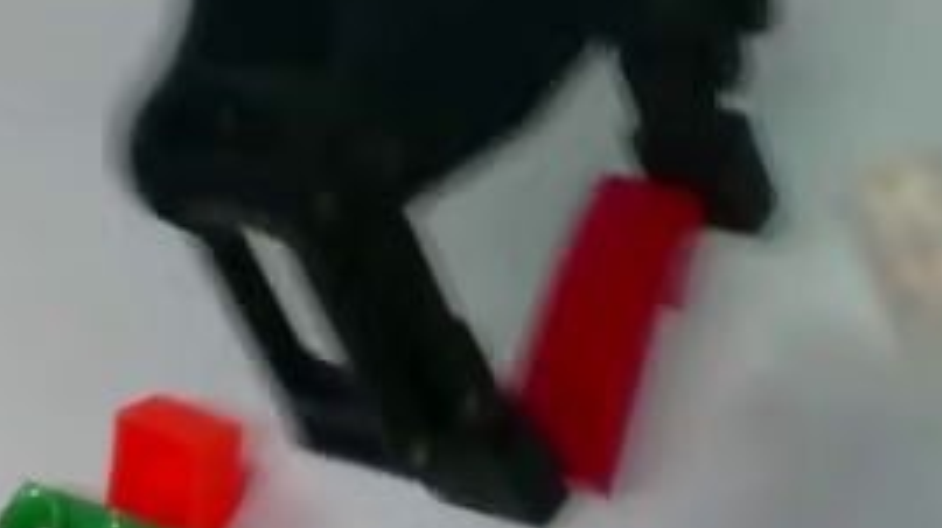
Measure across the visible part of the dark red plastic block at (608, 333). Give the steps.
Real size ≈ 1.6 cm
Opposite edges: (544, 309), (649, 348)
Size in the image = √((649 − 544)² + (348 − 309)²) = 112 px
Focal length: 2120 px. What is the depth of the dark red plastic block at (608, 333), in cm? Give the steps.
Distance from the camera = focal length × real size / size in the image = 2120 × 1.6 / 112 = 30.3 cm
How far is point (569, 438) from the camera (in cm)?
29.4
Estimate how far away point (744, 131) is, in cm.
31.2
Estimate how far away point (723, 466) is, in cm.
30.4
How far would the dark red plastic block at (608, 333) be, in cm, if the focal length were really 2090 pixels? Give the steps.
Distance from the camera = focal length × real size / size in the image = 2090 × 1.6 / 112 = 29.9 cm
